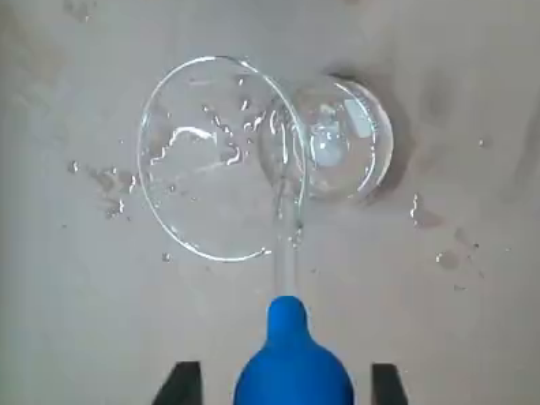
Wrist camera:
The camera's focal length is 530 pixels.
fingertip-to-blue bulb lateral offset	Right: 0.3 cm.
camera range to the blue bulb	13.6 cm.
